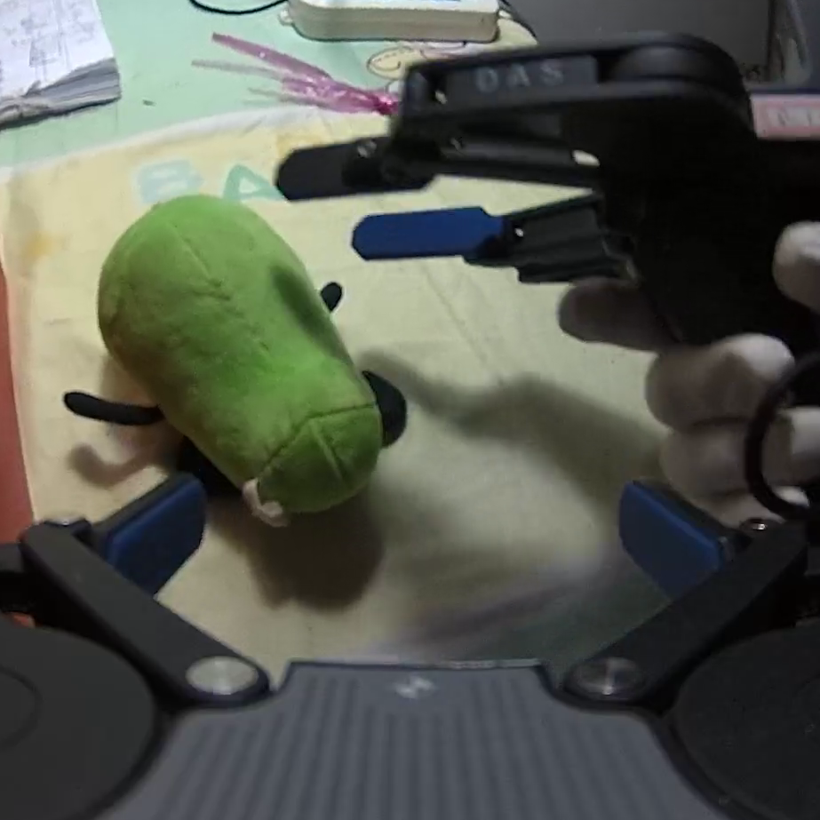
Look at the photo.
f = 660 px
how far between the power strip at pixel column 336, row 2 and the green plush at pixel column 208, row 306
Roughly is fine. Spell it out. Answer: fourteen inches
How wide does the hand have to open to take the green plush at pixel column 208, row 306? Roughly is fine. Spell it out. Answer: three inches
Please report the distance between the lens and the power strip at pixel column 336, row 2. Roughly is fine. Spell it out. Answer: eighteen inches
